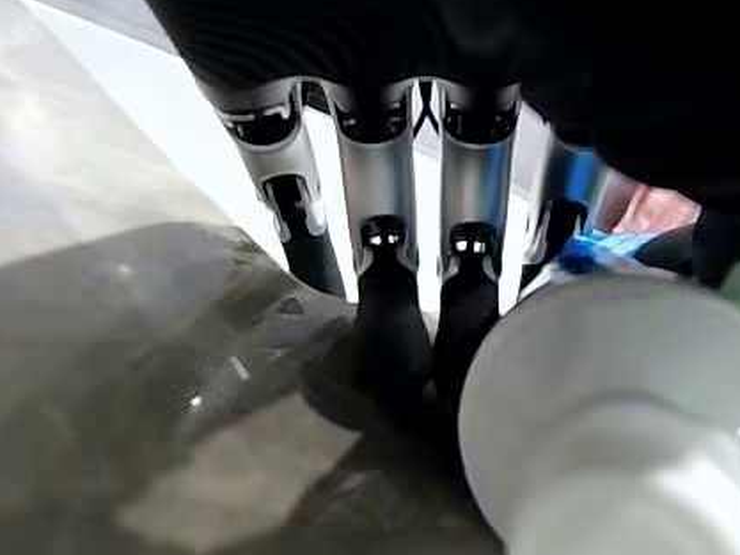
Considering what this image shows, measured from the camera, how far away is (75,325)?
0.124 metres

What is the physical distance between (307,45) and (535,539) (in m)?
0.069

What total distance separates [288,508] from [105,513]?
0.097ft

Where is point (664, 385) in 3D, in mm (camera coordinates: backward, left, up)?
(-73, -42, -15)

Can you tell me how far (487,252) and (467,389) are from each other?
4.6 centimetres

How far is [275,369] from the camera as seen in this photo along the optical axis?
133 mm

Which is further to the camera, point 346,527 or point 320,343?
point 320,343

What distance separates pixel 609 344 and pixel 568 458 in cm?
2.4

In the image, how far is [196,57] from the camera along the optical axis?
3.27 inches

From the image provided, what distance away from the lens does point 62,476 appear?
9.4 centimetres

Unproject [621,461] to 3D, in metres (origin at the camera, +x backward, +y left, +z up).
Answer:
(-0.062, -0.030, -0.022)

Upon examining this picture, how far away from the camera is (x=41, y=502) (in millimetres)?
89

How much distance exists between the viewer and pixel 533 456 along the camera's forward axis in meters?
0.077

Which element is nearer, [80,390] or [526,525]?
[526,525]

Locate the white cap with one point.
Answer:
(636, 502)

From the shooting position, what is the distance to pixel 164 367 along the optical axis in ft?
0.397

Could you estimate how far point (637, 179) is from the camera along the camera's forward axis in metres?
0.065
